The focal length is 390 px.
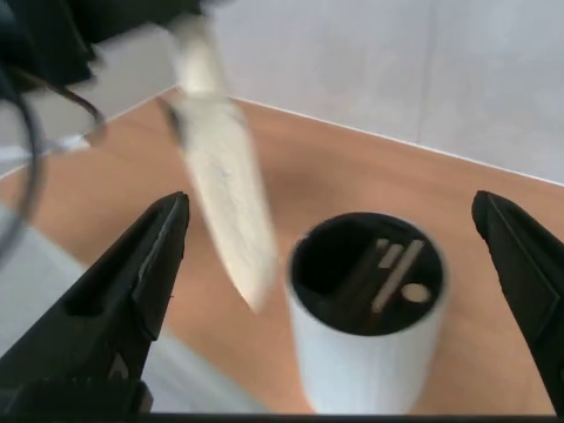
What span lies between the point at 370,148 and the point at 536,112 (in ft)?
1.093

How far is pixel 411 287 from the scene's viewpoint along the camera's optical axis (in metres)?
0.342

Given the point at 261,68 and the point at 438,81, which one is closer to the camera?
the point at 438,81

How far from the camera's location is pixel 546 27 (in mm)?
542

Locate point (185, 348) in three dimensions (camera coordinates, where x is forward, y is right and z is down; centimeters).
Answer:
(56.2, -13.8, 19.7)

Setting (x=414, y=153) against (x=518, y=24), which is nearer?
(x=518, y=24)

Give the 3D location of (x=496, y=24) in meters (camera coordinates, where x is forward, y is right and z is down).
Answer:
(0.582, 0.336, -0.294)

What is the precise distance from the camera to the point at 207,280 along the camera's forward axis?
653 millimetres

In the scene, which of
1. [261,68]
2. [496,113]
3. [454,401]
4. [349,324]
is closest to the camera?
[349,324]

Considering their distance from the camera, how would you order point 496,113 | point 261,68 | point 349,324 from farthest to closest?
point 261,68 > point 496,113 > point 349,324

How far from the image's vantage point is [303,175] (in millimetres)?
837

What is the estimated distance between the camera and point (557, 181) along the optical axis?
2.161 ft

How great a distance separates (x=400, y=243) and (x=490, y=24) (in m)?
0.443

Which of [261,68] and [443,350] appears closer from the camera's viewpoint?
[443,350]

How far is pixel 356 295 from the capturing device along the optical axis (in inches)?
13.74

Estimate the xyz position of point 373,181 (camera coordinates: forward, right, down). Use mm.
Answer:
(788, 189, -61)

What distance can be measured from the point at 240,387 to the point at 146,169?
24.48 inches

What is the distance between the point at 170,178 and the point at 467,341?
69.6 centimetres

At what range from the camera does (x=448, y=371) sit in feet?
1.552

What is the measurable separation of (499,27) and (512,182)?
0.276 metres

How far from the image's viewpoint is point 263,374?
51.1 centimetres

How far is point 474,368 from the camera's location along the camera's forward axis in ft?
1.549

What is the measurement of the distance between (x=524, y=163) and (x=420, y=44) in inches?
11.41
